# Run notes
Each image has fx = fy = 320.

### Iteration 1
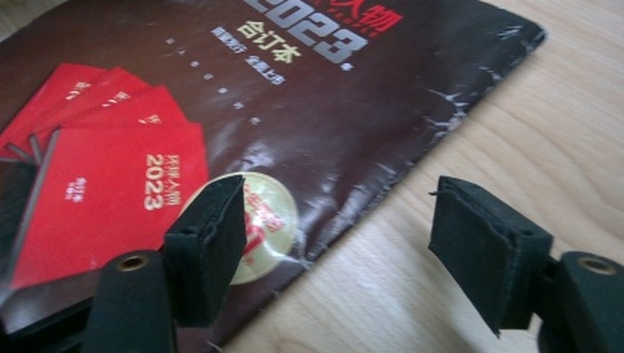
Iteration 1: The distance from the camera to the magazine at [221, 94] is 147 mm.

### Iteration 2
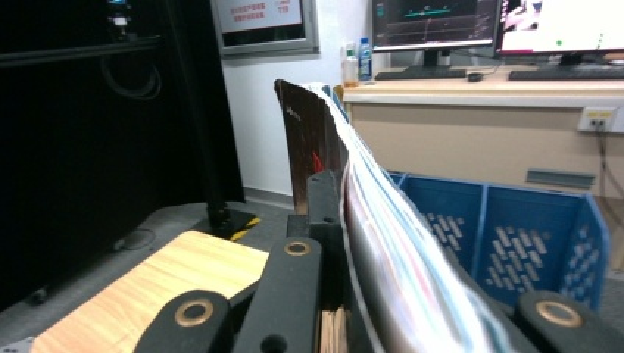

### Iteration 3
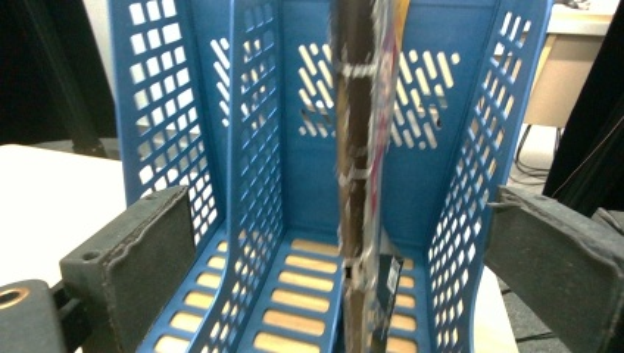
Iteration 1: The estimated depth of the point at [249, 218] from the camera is 114 mm.
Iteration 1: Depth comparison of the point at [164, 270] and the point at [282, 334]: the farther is the point at [282, 334].
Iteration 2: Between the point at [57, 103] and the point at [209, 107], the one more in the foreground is the point at [57, 103].
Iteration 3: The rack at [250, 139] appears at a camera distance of 237 mm.
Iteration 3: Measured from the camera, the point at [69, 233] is 388 mm away.
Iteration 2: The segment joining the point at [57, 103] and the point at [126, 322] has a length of 1171 mm.
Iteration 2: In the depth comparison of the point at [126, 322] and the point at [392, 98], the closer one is the point at [126, 322].
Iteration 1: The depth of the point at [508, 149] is 130 mm.
